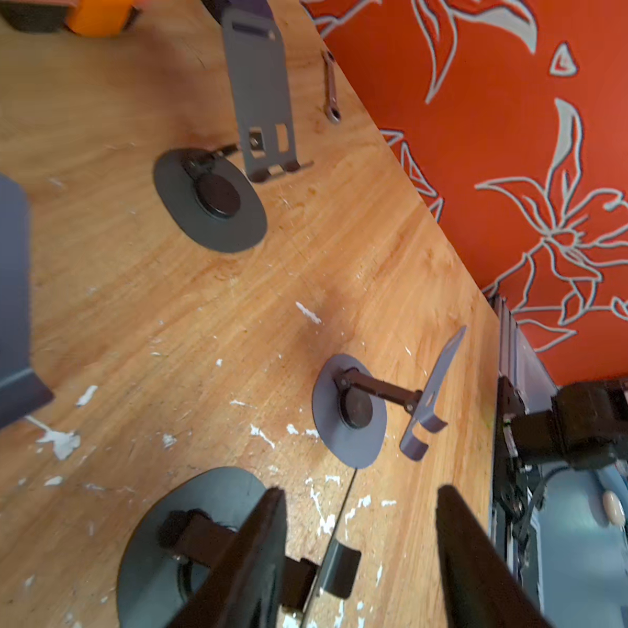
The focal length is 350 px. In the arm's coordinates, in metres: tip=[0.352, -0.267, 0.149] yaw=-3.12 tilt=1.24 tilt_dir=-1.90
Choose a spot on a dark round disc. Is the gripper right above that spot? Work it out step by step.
Dark round disc: pixel (225, 491)
Where the gripper would land: (171, 536)
Error right in the picture ≈ 0.025 m
Error up in the picture ≈ 0.021 m
Picture right, in the arm's axes = (cos(yaw), sin(yaw)) = (cos(-3.12), sin(-3.12)) = (-1.000, -0.022)
Picture up, in the arm's axes = (-sin(yaw), cos(yaw)) = (0.022, -1.000)
Move = error right × picture right + error up × picture up = 0.025 × (-1.000, -0.022) + 0.021 × (0.022, -1.000) = (-0.025, -0.022) m
New position = tip + move = (0.352, -0.267) + (-0.025, -0.022) = (0.327, -0.289) m
Distance to move = √((-0.025)² + (-0.022)²) = 0.033 m
Lined up (within 0.02 m)? 0.033 ≥ 0.02, so no
